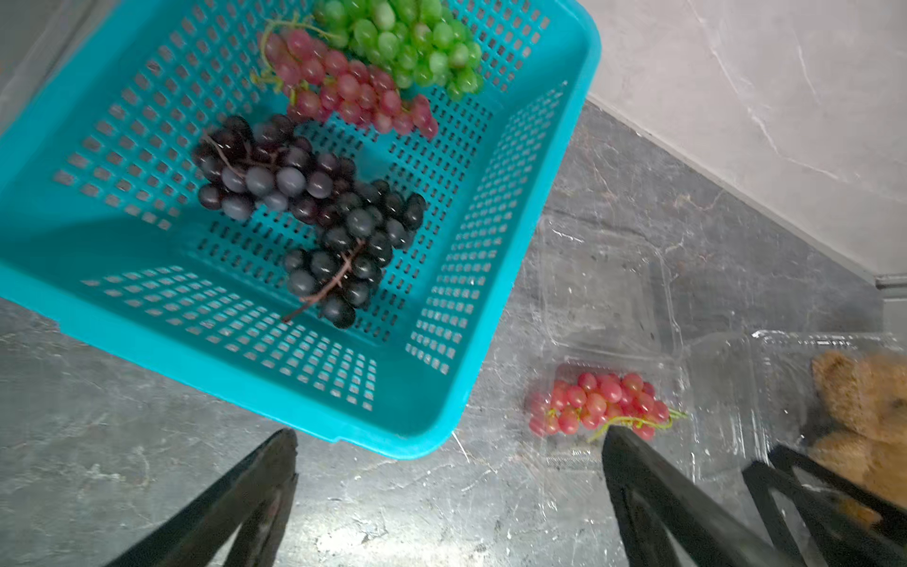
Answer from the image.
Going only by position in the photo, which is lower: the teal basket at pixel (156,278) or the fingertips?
the fingertips
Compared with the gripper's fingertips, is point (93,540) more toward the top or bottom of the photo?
bottom
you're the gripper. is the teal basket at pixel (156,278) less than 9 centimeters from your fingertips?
no
